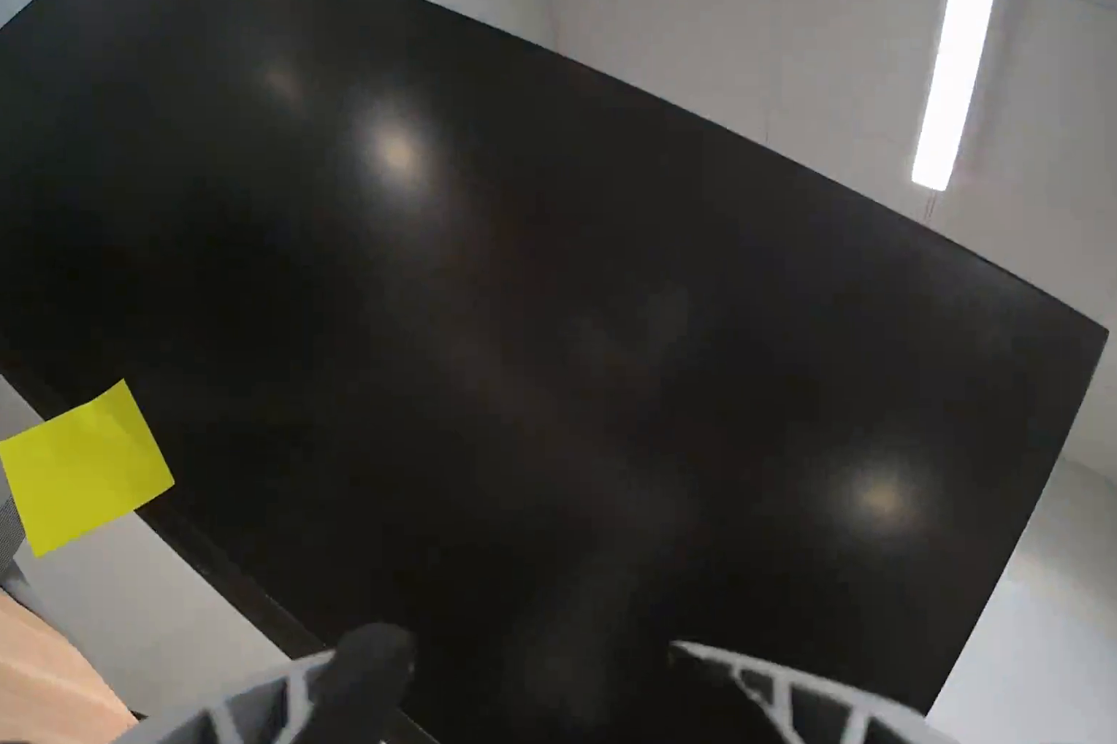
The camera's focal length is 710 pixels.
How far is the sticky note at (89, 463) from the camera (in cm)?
35.7
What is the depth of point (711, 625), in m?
0.28
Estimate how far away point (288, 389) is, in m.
0.35
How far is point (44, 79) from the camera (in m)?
0.47
